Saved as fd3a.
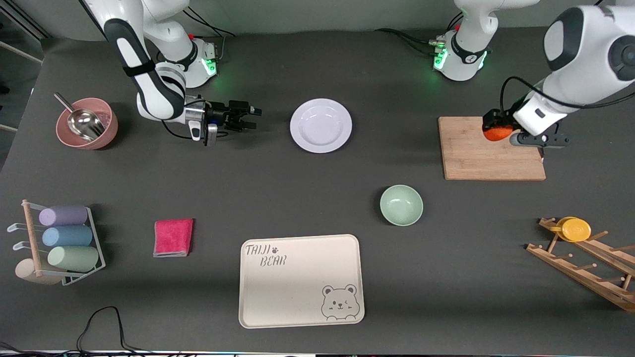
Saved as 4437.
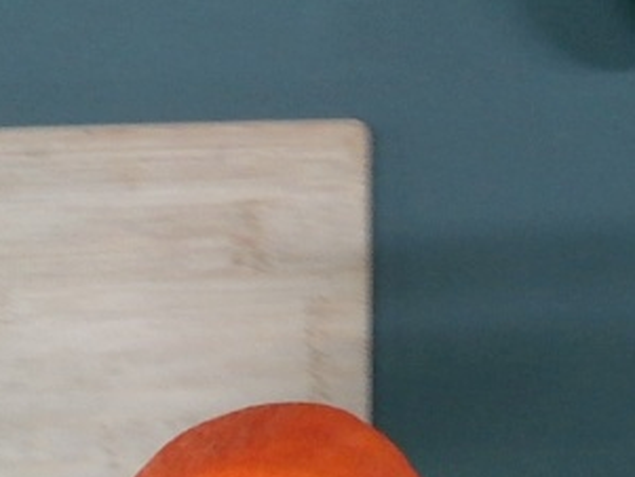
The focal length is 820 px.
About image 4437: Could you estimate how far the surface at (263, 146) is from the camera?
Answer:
approximately 0.385 metres
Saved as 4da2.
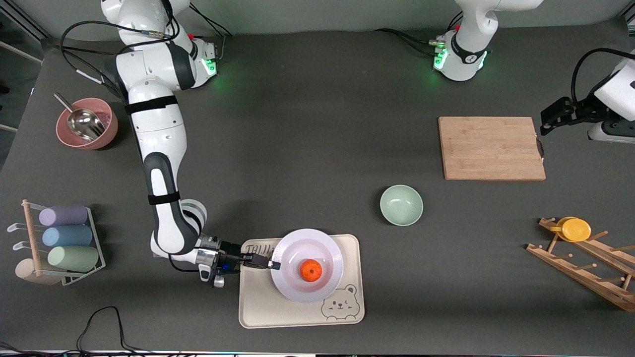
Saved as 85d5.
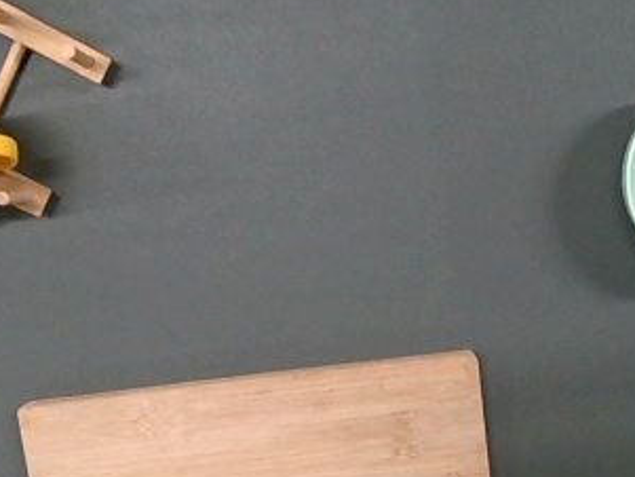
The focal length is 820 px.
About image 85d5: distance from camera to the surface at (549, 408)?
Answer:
approximately 0.582 metres
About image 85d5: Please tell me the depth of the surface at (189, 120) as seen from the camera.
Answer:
approximately 0.576 metres
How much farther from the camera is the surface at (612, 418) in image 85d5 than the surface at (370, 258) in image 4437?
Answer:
0.175 metres
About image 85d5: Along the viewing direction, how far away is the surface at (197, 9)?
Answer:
approximately 0.571 metres
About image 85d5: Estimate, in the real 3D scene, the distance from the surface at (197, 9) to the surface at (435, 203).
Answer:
approximately 0.211 metres
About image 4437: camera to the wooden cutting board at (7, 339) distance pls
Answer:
approximately 0.399 metres
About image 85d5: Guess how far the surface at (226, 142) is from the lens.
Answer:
approximately 0.576 metres
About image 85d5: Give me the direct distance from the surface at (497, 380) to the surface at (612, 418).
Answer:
approximately 0.090 metres
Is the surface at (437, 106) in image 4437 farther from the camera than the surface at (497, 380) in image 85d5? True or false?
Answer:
false
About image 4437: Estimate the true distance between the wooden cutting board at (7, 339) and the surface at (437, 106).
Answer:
approximately 0.239 metres
